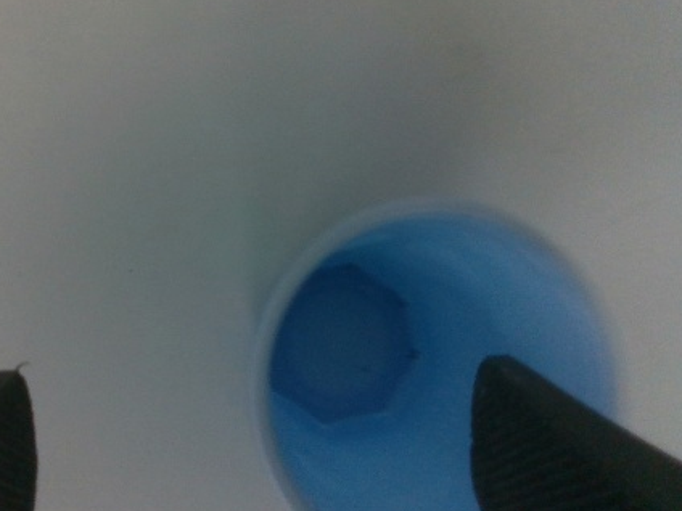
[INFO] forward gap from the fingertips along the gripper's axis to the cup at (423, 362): 3 inches
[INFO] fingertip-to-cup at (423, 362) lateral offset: 2 inches right
